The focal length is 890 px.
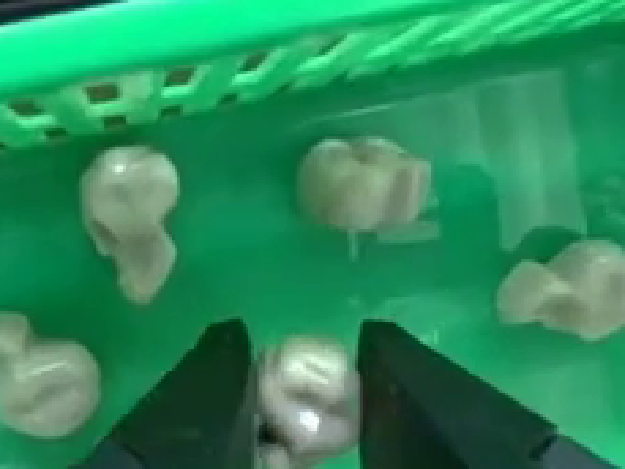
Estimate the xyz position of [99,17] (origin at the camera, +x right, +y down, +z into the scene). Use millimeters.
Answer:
(-16, -16, 63)

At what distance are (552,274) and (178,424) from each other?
7.0cm

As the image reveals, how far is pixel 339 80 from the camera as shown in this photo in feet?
0.388

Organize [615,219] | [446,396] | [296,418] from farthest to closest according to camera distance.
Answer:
[615,219] → [296,418] → [446,396]

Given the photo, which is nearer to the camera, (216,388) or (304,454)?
(216,388)

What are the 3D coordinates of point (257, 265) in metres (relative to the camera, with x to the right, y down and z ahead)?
(-0.008, 0.004, 0.122)

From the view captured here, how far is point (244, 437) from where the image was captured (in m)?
0.081

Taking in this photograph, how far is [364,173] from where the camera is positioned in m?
0.116

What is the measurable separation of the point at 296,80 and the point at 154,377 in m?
0.045

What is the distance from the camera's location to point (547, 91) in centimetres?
12.7

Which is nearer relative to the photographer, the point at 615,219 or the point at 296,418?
the point at 296,418

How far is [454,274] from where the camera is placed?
0.419 feet

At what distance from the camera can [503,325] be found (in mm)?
130

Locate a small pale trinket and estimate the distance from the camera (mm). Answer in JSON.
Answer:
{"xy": [304, 396], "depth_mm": 105}

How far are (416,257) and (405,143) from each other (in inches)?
0.64

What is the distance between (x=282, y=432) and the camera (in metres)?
0.105

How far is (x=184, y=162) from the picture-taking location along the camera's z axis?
117mm

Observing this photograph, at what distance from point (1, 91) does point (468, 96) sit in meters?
0.076
